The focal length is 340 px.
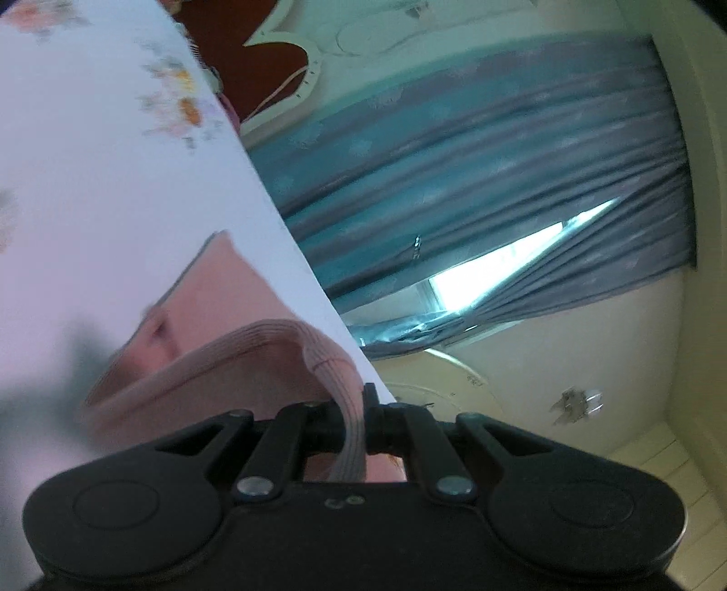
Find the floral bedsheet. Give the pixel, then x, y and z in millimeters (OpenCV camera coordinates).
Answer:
(114, 182), at (-198, -104, 212)

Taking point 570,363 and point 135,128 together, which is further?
point 570,363

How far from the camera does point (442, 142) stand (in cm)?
126.9

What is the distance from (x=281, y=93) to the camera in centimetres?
118.8

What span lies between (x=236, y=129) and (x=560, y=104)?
1460 mm

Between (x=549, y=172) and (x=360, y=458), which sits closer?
(x=360, y=458)

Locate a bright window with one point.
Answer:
(491, 268)

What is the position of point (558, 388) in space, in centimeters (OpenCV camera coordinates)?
(137.4, 53.3, 195.2)

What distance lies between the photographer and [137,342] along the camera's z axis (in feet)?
0.623

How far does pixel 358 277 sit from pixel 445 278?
0.437 meters

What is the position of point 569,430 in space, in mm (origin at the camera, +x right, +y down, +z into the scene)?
(1658, 941, 2118)

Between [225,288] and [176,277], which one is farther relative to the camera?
[225,288]

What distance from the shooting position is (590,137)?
1.175 meters

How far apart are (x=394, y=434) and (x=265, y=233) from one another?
0.465 meters

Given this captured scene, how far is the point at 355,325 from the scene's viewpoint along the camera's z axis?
5.564 ft

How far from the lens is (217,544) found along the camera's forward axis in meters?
0.043

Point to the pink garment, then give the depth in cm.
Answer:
(214, 328), 28.6 cm

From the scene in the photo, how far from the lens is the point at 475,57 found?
1089mm

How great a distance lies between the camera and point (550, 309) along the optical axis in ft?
5.312

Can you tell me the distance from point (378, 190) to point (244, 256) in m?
1.081
